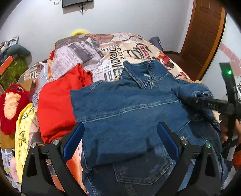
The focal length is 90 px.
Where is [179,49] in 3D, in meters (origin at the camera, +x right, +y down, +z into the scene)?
(1.457, -1.190, 1.687)

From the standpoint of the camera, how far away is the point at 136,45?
495 millimetres

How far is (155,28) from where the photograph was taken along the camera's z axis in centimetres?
123.8

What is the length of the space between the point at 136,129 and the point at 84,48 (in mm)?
488

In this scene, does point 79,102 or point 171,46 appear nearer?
point 79,102

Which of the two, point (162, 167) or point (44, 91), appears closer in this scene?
point (162, 167)

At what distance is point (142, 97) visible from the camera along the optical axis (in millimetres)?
266

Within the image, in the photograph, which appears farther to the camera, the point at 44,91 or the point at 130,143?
the point at 44,91

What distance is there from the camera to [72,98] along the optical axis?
232 mm

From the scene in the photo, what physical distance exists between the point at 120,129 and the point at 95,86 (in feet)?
0.497

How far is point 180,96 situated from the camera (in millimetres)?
267

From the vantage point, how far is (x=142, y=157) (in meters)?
0.149

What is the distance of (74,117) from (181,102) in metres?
0.338

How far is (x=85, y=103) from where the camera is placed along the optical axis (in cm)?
23.9

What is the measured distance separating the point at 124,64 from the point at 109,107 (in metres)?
0.166

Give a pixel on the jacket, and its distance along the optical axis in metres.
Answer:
[128,111], 0.227 metres

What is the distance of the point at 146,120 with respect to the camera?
21.1cm

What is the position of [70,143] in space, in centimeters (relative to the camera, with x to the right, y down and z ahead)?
(-4.6, 4.2, 6.8)
